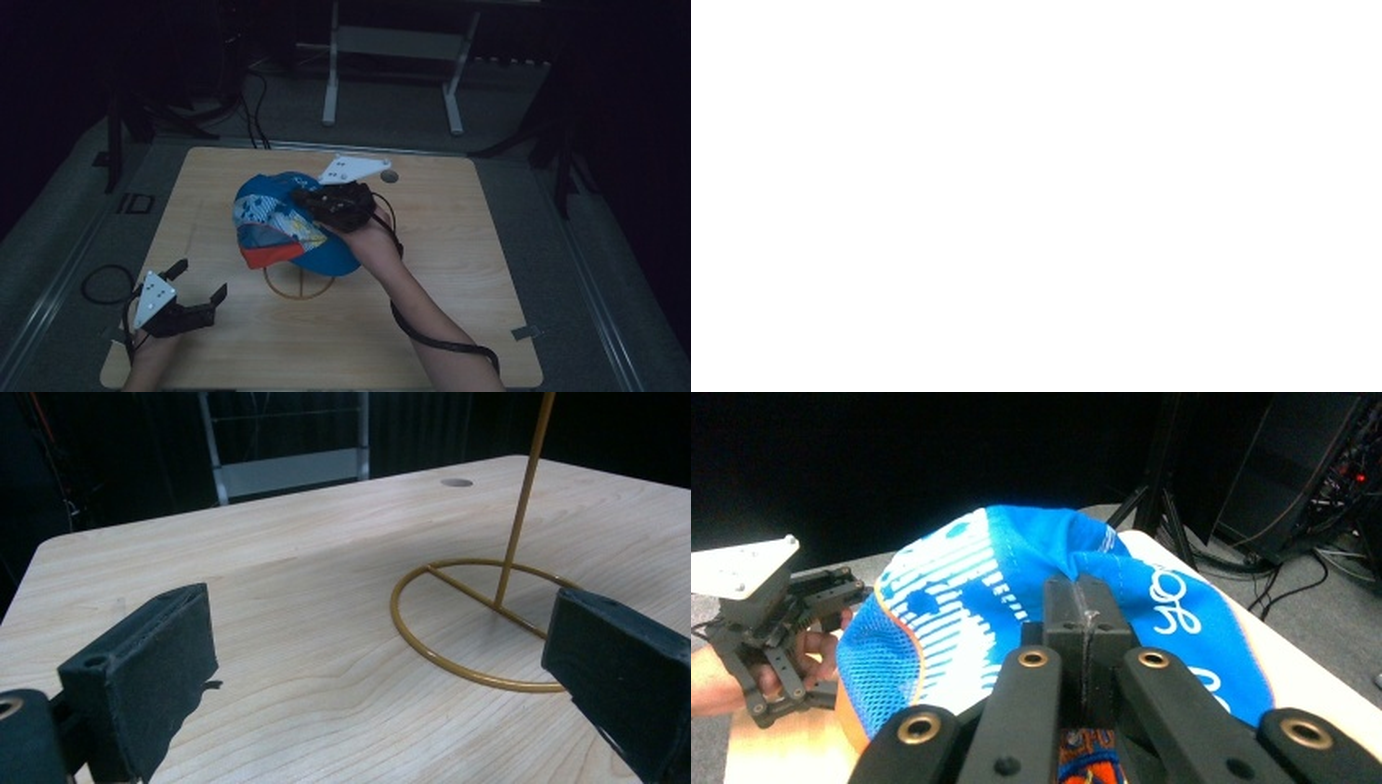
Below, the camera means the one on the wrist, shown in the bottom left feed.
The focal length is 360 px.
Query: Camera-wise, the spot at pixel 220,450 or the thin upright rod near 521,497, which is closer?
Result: The thin upright rod near 521,497
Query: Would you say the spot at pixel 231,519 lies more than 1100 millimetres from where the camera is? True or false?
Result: False
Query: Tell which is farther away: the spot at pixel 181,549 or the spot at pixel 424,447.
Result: The spot at pixel 424,447
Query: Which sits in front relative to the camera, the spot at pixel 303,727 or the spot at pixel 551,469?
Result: The spot at pixel 303,727
